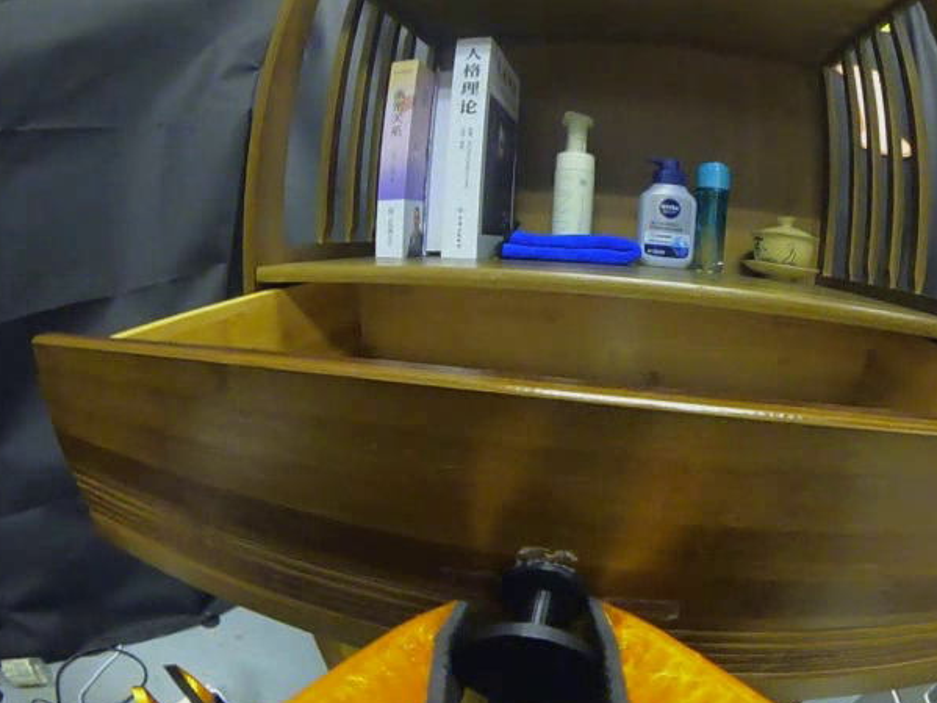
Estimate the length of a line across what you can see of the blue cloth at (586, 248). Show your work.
Actual size: about 13.2 cm
Opposite edges: (503, 244), (639, 251)
Apparent size = sqrt((639 - 503)^2 + (251 - 244)^2) = 136 px
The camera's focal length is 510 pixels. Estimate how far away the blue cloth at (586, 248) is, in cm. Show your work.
Depth = focal length * actual size / apparent size = 510 * 13.2 / 136 = 49.5 cm
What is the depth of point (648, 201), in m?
0.492
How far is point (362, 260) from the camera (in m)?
0.404
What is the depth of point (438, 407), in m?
0.129
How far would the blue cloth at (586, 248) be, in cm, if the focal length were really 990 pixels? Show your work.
Depth = focal length * actual size / apparent size = 990 * 13.2 / 136 = 96.1 cm
